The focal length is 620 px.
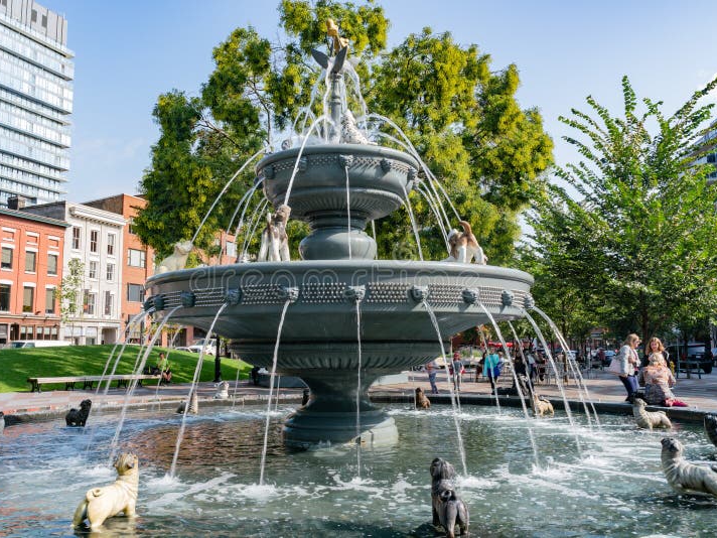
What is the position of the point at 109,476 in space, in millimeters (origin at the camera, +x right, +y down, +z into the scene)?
(-2720, 2259, 6689)

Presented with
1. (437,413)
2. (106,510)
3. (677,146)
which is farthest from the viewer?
(677,146)

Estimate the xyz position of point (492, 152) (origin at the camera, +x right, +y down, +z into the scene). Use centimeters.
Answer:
(560, -485, 2598)

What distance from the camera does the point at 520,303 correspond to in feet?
25.6

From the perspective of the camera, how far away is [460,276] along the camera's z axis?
7.03m

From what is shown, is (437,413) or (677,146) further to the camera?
(677,146)

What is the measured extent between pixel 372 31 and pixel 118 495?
24535 millimetres

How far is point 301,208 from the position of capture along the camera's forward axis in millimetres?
9004

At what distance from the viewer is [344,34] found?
25197mm

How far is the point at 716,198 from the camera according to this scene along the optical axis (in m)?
21.6

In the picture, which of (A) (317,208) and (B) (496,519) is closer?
(B) (496,519)

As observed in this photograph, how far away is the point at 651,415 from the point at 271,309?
679 cm

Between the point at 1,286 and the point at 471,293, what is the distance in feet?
172

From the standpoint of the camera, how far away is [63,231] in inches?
2151

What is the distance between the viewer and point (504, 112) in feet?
87.5

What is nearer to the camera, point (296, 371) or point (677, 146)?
point (296, 371)

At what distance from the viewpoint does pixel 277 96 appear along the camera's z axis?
81.7 feet

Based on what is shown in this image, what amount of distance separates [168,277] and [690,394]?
1821 cm

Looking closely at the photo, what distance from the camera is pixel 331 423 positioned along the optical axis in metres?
8.34

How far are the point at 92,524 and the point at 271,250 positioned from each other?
4.37 meters

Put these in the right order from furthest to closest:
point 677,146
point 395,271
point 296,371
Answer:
1. point 677,146
2. point 296,371
3. point 395,271

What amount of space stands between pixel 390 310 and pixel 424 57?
846 inches

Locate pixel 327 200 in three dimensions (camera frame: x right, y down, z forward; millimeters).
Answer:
(-435, -959, 8733)
